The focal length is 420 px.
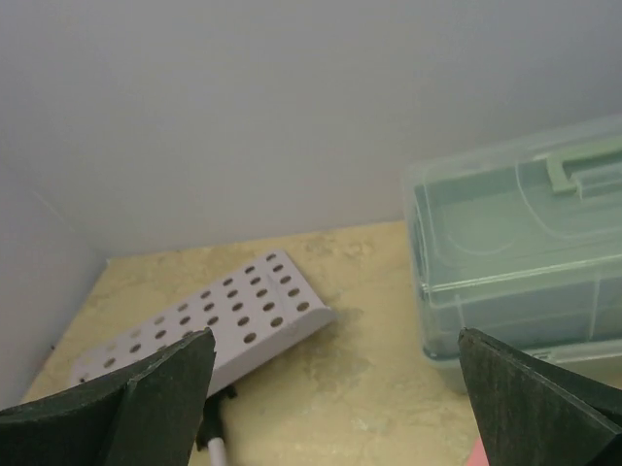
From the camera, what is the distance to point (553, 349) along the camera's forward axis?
375 mm

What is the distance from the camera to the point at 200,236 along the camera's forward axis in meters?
0.858

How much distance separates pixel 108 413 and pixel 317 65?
1.792 ft

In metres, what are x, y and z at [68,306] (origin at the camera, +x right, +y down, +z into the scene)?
(-0.489, 0.149, 0.885)

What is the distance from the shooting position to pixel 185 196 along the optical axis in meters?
0.790

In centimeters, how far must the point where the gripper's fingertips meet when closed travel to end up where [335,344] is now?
46.9

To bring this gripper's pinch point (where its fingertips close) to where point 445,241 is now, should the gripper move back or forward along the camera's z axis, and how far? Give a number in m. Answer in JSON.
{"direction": "forward", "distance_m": 0.242}

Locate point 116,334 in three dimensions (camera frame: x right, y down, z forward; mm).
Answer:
(-350, 184, 783)

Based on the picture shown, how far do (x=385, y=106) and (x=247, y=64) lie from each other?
197 mm

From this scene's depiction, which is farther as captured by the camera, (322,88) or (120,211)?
(120,211)

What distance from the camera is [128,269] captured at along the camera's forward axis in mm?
914

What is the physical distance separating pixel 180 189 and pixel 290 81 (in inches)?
12.31

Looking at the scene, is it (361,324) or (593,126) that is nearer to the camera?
(593,126)

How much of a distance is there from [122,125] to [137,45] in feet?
0.495

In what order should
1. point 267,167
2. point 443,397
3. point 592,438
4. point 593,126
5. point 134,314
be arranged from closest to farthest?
point 592,438 → point 593,126 → point 443,397 → point 267,167 → point 134,314

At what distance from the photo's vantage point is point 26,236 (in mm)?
827

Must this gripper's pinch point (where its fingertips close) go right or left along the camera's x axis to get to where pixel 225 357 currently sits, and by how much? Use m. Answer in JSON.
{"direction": "left", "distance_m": 0.121}

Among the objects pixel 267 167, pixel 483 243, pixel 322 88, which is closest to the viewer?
pixel 483 243

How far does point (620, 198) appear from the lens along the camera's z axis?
34.4cm

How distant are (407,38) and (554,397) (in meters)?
0.515

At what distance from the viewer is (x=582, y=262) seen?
12.73 inches

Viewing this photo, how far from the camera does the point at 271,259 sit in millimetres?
759

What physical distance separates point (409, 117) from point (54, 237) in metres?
0.732

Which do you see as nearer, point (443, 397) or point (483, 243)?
point (483, 243)

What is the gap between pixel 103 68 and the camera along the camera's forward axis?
2.082 ft

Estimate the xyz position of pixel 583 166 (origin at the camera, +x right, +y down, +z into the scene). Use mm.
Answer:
(258, -63, 379)

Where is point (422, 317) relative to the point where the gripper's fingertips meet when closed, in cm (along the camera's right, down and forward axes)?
(10.0, 4.5, 25.7)
